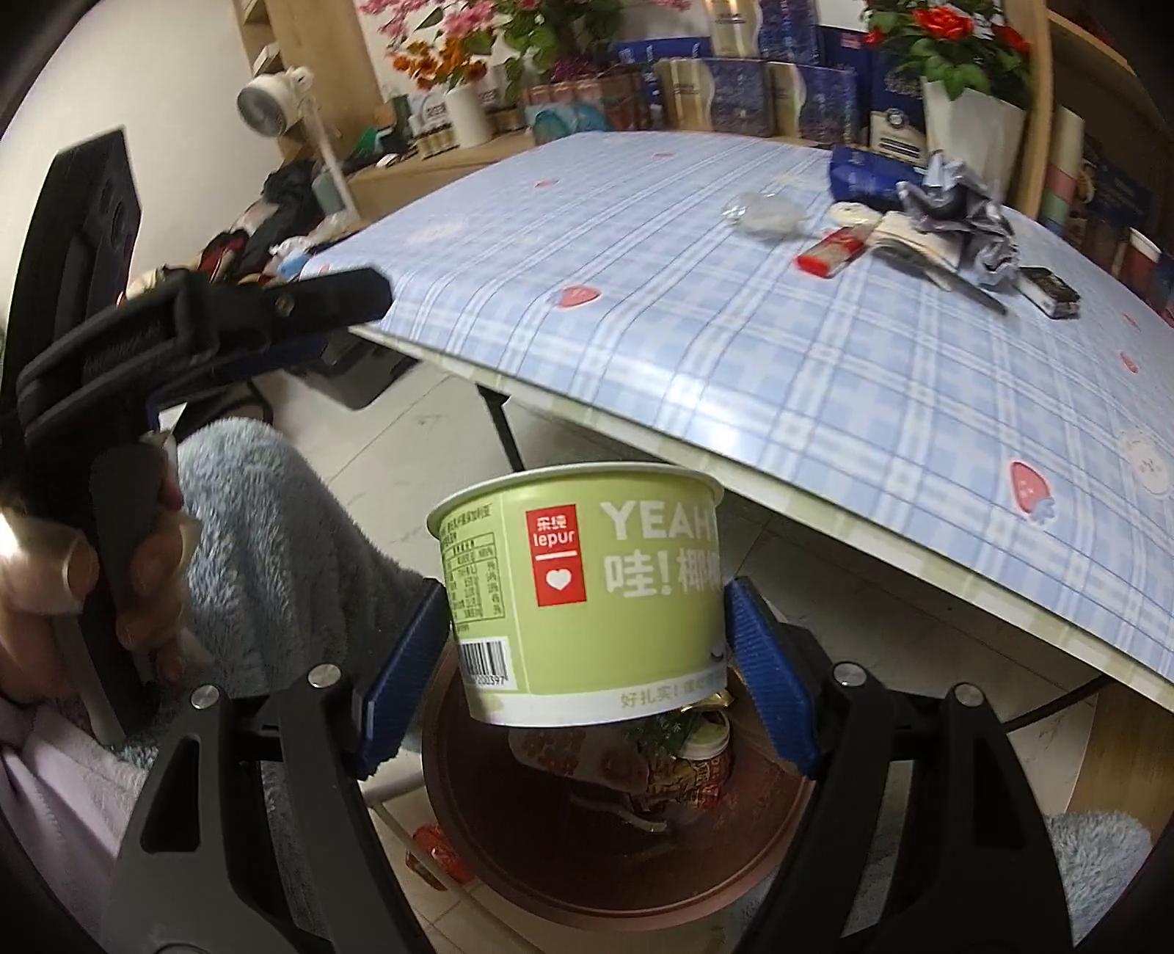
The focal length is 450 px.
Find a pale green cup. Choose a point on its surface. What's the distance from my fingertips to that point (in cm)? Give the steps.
Where the fingertips would meet: pixel (592, 595), depth ~ 12.9 cm
Pale green cup: pixel (580, 574), depth ~ 8.8 cm
Forward = object depth - fingertip depth = 8.8 - 12.9 = -4.1 cm
Right of the fingertips ~ -0.3 cm
Down from the fingertips ~ -1.6 cm
Distance = sqrt(forward**2 + right**2 + down**2) = sqrt((-4.1)**2 + (-0.3)**2 + (-1.6)**2) = 4.4 cm
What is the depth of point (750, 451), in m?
0.176
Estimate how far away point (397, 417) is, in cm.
99.8
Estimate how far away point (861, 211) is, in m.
0.258
